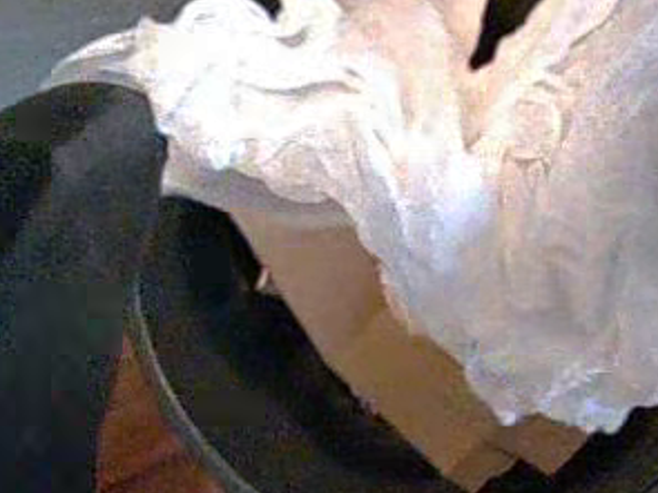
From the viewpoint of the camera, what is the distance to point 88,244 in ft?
0.263

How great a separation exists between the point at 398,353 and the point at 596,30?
1.306 ft

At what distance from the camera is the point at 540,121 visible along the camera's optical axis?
107 mm

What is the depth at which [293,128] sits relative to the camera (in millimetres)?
110

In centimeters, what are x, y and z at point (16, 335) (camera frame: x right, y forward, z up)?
(-2.2, 6.8, -0.6)

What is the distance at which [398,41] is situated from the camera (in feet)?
0.371

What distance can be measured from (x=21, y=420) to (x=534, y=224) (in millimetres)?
62

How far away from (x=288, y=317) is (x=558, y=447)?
16.3 cm

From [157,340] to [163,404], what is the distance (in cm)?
2.9

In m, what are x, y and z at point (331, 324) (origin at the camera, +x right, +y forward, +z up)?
(0.002, 0.495, -0.042)

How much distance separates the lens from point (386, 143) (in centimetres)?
10.7

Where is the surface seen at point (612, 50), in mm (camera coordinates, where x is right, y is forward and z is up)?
(33, 102, 23)

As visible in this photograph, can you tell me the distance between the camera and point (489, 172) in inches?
4.32

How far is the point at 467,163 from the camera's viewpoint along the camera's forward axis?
0.360 feet

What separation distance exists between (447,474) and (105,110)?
15.79 inches

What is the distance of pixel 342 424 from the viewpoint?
486 mm

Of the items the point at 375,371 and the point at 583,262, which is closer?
the point at 583,262

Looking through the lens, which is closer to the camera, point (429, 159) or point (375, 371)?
point (429, 159)

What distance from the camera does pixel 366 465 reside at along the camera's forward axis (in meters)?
0.463

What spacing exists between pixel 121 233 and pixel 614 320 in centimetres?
5.6
